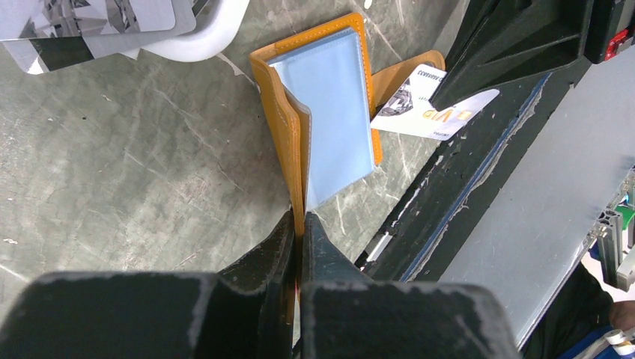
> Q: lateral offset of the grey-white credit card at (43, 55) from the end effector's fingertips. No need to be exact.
Roughly 8 cm left.
